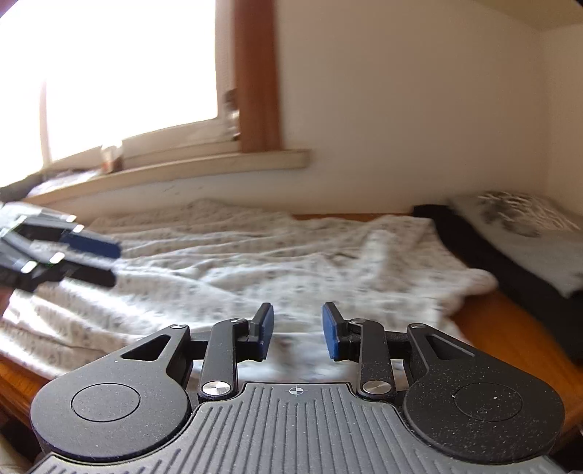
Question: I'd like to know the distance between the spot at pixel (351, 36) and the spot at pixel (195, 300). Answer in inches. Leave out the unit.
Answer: 17.6

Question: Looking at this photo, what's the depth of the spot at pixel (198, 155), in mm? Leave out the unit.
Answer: 544

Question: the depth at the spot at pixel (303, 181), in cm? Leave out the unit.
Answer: 45.2

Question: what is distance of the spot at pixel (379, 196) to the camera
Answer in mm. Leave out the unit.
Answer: 456

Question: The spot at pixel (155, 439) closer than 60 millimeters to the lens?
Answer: yes

